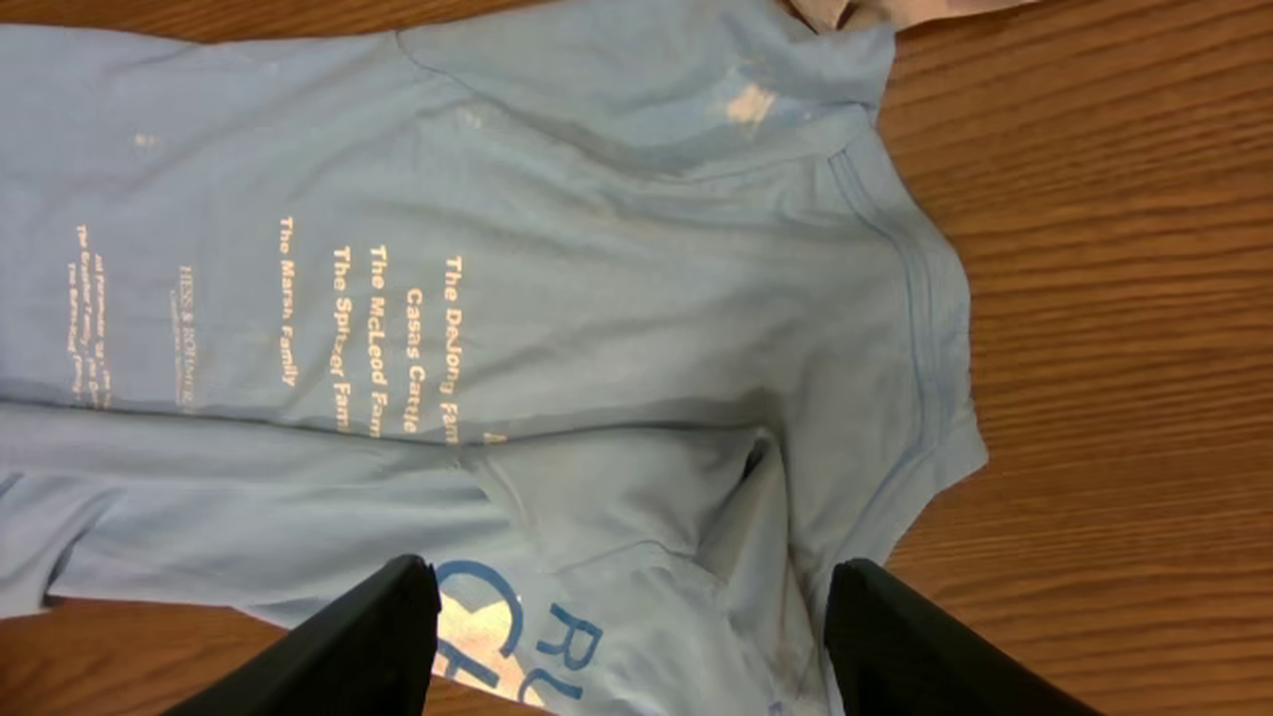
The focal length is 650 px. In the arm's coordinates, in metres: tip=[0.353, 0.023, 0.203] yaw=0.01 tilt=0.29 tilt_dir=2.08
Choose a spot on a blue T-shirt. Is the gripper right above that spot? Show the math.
Blue T-shirt: pixel (484, 289)
Where the gripper would land: (697, 352)
Offset right in the picture ≈ -0.104 m
Offset up in the picture ≈ 0.028 m
Picture right, in the arm's axes = (cos(yaw), sin(yaw)) = (cos(0.01), sin(0.01)) = (1.000, 0.010)
Picture up, in the arm's axes = (-sin(yaw), cos(yaw)) = (-0.010, 1.000)
Move = offset right · picture right + offset up · picture up = -0.104 · (1.000, 0.010) + 0.028 · (-0.010, 1.000) = (-0.104, 0.027) m
New position = tip + move = (0.353, 0.023) + (-0.104, 0.027) = (0.249, 0.050) m
Distance to move = √((-0.104)² + 0.027²) = 0.107 m
Lined up (within 0.02 m)? 0.107 ≥ 0.02, so no
